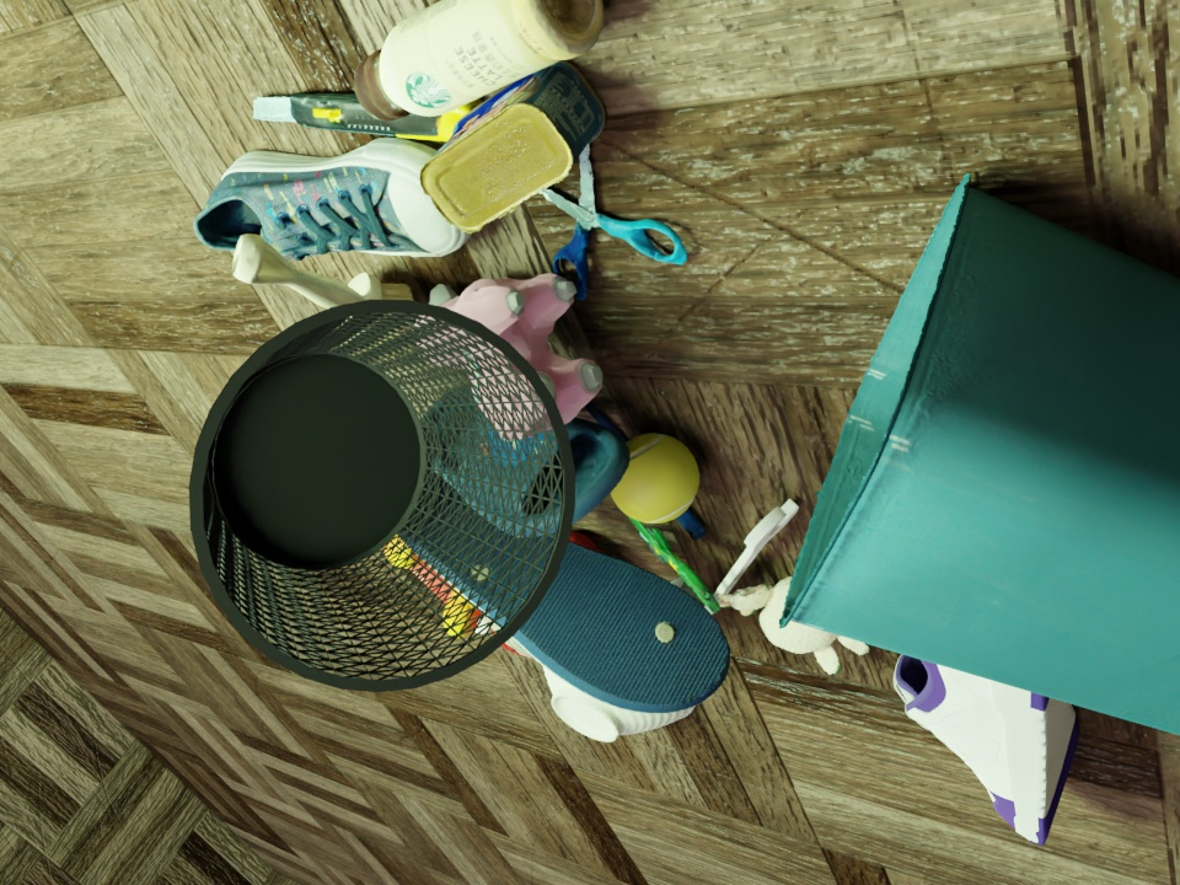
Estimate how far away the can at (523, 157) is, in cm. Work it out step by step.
Edges: (429, 196), (597, 96)
Actual span across the line of sight ≈ 11.1 cm
Span in pixels = sqrt((597 - 429)^2 + (196 - 96)^2) = 196 px
Focal length ≈ 1130 px
Depth = focal length * actual span / span in pixels = 1130 * 11.1 / 196 = 64.0 cm
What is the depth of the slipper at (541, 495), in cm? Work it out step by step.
Edges: (486, 453), (629, 453)
Actual span across the line of sight ≈ 10.5 cm
Span in pixels = 629 - 486 = 143 px
Depth = focal length * actual span / span in pixels = 1130 * 10.5 / 143 = 83.0 cm
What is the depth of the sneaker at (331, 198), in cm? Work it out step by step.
Edges: (197, 238), (466, 232)
Actual span across the line of sight ≈ 18.6 cm
Span in pixels = sqrt((466 - 197)^2 + (238 - 232)^2) = 269 px
Depth = focal length * actual span / span in pixels = 1130 * 18.6 / 269 = 78.1 cm
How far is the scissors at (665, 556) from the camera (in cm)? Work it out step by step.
Edges: (629, 512), (714, 613)
Actual span across the line of sight ≈ 10.2 cm
Span in pixels = sqrt((714 - 629)^2 + (613 - 512)^2) = 132 px
Depth = focal length * actual span / span in pixels = 1130 * 10.2 / 132 = 87.3 cm
